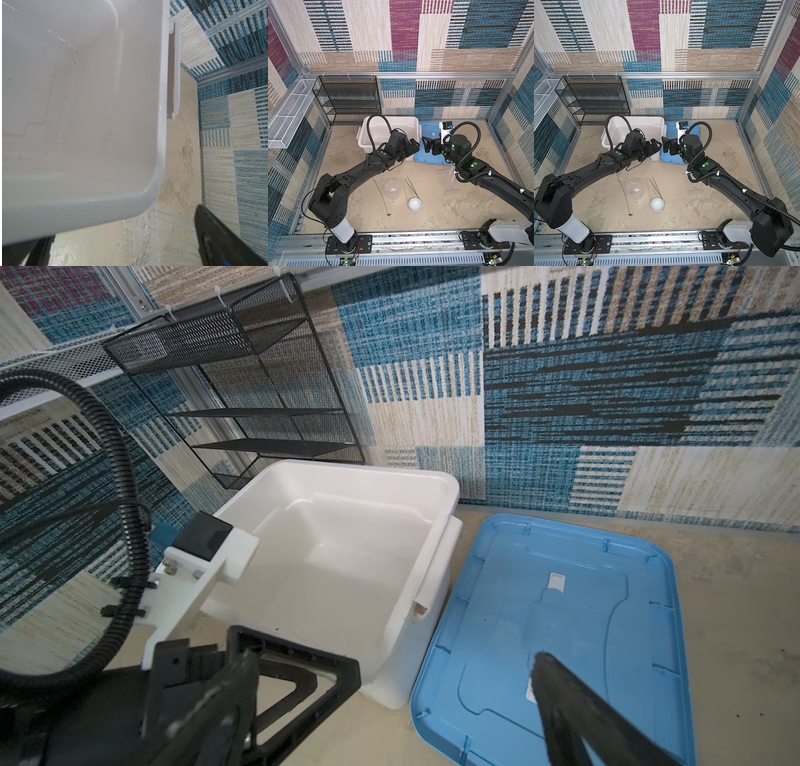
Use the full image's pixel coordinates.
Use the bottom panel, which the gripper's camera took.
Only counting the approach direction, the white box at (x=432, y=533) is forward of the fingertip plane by 0.175 m.
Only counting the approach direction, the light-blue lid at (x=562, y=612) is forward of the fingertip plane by 0.204 m.
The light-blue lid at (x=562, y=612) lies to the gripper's right.
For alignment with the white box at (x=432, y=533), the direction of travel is right.
